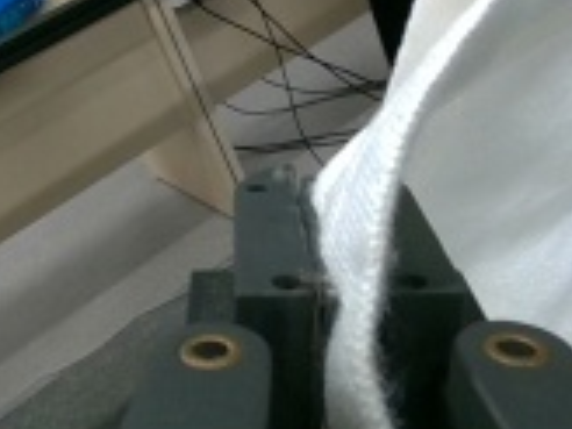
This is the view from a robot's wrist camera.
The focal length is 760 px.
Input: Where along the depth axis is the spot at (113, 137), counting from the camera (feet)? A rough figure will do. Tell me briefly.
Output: About 6 feet from the camera.
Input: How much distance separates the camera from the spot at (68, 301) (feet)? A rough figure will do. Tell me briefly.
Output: Depth: 7 feet.
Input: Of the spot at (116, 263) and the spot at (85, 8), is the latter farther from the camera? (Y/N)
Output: N
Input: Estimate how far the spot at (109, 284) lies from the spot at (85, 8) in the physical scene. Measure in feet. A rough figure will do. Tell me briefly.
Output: Around 3 feet.
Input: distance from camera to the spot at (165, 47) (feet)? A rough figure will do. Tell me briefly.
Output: 6 feet or so.
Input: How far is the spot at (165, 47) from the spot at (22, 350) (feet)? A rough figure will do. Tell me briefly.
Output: Best guess: 3 feet.
